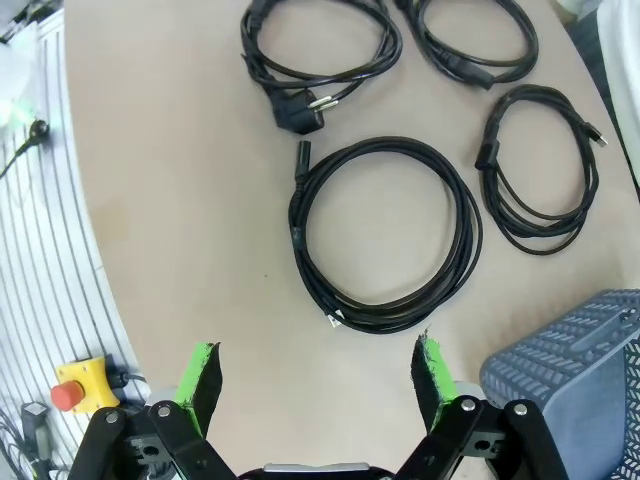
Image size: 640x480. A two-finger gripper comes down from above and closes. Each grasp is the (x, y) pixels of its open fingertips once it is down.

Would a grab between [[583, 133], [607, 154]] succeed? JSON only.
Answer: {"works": false, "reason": "finger_hits_object"}

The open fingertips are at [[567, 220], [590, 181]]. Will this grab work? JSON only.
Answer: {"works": false, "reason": "too_narrow"}

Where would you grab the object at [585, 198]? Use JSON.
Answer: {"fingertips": [[560, 188], [597, 211]]}

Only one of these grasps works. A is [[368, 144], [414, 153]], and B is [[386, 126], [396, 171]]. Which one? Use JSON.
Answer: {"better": "B", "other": "too_narrow"}

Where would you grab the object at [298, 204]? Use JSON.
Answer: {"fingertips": [[409, 263], [451, 321]]}

